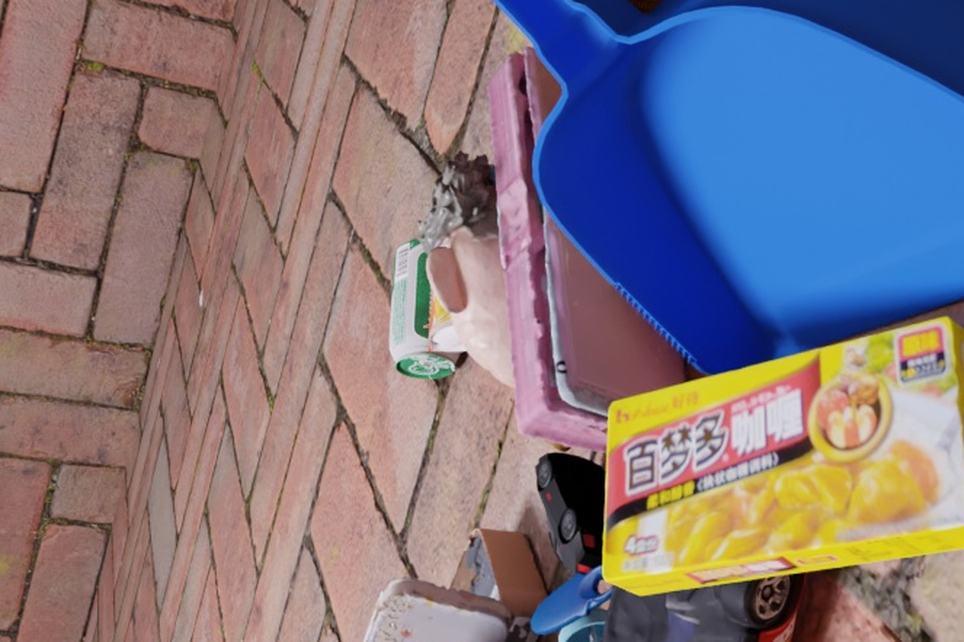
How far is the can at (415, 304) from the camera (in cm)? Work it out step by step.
Edges: (397, 248), (447, 377)
True size ~ 10.2 cm
Size in pixels = sqrt((447 - 397)**2 + (377 - 248)**2) = 138 px
Focal length ~ 1330 px
Distance from the camera = focal length * true size / size in pixels = 1330 * 10.2 / 138 = 98.3 cm
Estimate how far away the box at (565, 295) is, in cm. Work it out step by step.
Edges: (534, 52), (570, 447)
True size ~ 20.5 cm
Size in pixels = sqrt((570 - 534)**2 + (447 - 52)**2) = 397 px
Distance from the camera = focal length * true size / size in pixels = 1330 * 20.5 / 397 = 68.7 cm
